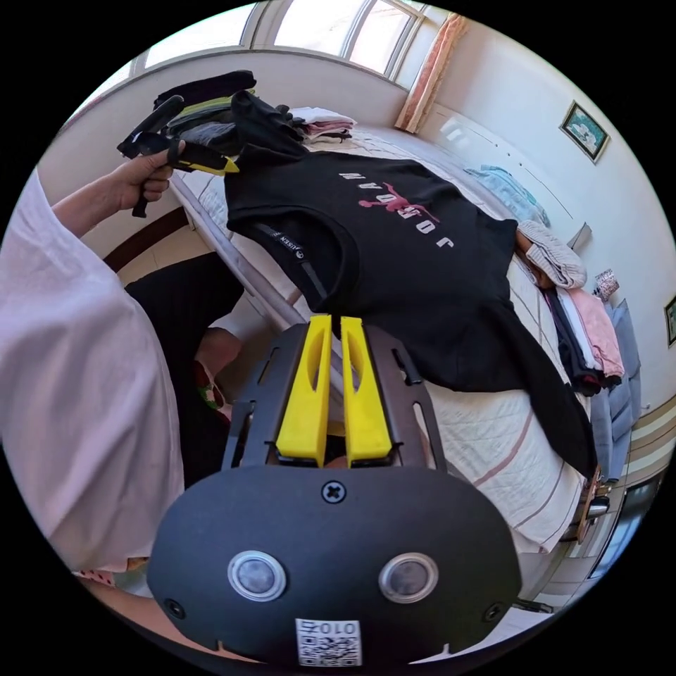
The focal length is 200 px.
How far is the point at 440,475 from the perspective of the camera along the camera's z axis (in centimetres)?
4.7

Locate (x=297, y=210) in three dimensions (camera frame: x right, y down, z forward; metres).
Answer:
(-0.063, -0.206, 0.258)

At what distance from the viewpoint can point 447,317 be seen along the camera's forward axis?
23.5 centimetres

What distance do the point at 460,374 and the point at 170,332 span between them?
17.34 inches

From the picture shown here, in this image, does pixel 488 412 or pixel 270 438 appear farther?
pixel 488 412

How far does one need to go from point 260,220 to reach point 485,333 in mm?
381

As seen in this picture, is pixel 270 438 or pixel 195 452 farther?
pixel 195 452

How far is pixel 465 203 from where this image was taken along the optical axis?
46.6 cm

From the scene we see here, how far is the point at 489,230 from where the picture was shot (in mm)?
449

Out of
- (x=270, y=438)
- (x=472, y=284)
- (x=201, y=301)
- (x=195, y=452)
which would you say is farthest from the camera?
(x=201, y=301)

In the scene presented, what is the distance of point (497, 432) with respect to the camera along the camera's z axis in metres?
0.21

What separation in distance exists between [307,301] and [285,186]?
0.24m

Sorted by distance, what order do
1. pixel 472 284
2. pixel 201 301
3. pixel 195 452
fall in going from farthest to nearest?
1. pixel 201 301
2. pixel 472 284
3. pixel 195 452

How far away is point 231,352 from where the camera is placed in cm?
51.9

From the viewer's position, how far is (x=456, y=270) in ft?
0.91

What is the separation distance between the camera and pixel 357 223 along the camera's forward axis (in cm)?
26.8

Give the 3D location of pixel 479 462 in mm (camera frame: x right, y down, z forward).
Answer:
(201, 167, 207)

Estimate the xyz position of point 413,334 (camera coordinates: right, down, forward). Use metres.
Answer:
(0.090, -0.012, 0.226)

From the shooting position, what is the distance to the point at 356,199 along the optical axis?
0.30 meters

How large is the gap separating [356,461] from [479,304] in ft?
0.98

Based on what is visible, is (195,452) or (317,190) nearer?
(195,452)

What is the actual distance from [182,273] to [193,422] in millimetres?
284

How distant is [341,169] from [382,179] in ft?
0.34
